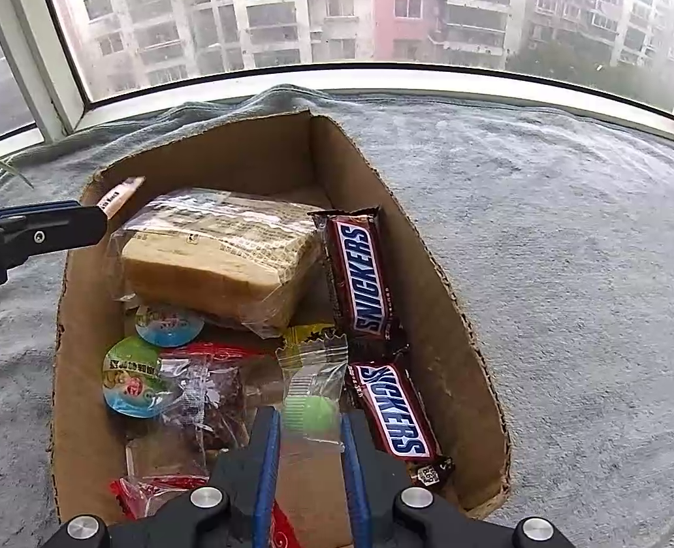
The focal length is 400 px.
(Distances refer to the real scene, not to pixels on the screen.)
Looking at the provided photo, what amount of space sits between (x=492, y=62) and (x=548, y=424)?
40.4 centimetres

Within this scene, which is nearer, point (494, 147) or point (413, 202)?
point (413, 202)

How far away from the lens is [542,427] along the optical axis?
183 mm

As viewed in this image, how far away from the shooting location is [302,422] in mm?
112

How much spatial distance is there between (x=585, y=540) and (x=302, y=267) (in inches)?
8.09

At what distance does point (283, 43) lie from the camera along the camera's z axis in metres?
0.389

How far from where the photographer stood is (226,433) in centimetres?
15.7

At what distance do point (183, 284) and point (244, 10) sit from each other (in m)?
0.331

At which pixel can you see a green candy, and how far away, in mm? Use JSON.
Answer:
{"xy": [311, 403], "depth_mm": 114}

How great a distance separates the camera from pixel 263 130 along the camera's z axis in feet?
0.858

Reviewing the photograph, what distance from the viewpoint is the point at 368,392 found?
0.169m

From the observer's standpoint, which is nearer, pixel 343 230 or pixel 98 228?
pixel 98 228

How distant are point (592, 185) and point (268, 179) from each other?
29.1 cm

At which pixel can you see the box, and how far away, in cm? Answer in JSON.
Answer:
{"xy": [460, 324], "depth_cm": 15.5}

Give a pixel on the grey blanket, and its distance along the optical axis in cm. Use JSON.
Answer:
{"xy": [630, 331], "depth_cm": 21.8}

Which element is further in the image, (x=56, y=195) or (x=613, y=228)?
(x=56, y=195)

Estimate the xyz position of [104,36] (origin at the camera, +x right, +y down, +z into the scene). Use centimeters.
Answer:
(-25.4, -28.4, 34.6)

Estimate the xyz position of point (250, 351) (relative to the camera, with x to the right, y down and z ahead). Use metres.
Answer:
(-0.044, 0.039, 0.201)

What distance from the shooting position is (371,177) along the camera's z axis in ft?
0.714

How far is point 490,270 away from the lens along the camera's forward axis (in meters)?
0.251
